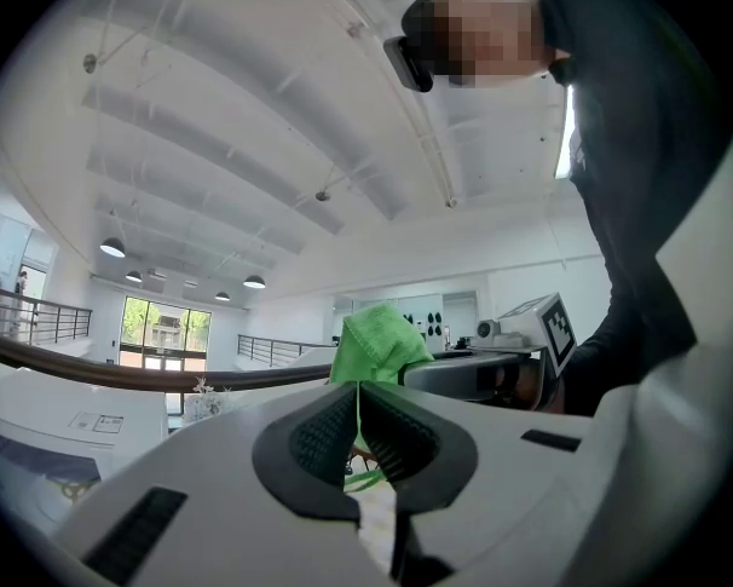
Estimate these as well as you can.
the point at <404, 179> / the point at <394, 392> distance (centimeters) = 324.9
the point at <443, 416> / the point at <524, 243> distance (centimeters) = 344.1
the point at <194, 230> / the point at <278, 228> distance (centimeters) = 212.7
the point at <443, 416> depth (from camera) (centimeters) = 6.5
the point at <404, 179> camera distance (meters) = 2.667
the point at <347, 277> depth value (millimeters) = 3826
